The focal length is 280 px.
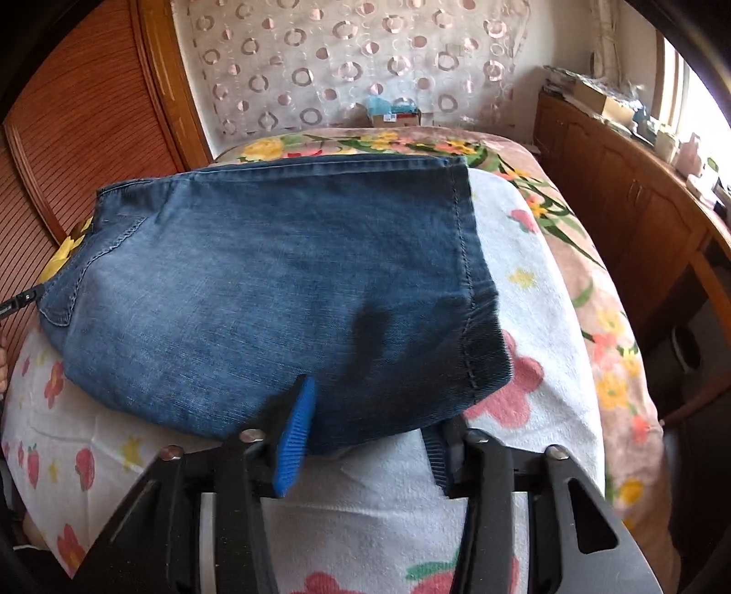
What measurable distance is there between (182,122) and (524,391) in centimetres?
240.6

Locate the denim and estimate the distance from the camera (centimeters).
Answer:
(274, 293), 14.9 centimeters

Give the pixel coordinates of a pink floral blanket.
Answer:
[608,320]

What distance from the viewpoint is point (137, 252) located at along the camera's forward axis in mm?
171

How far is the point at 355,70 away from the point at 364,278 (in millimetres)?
1941

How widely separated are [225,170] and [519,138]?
2056 millimetres

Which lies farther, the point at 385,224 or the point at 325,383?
the point at 385,224

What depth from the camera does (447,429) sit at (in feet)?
0.271

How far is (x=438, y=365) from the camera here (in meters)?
0.104

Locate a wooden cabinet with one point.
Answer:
[617,192]

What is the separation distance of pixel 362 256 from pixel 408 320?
2.11 inches

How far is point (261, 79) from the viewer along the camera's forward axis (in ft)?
4.493

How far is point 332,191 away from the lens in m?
0.200

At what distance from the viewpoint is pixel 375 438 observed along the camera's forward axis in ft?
0.332

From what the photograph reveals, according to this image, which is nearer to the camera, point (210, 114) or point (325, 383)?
point (325, 383)

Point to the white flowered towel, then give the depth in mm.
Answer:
(526, 283), 151 mm

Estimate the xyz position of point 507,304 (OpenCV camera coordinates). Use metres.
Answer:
(0.081, -0.005, 0.143)

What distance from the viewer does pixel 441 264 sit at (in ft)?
0.484

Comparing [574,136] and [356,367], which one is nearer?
[356,367]

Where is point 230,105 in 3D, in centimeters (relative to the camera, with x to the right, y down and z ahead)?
(-97.6, -153.5, 151.3)

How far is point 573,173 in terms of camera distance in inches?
43.36
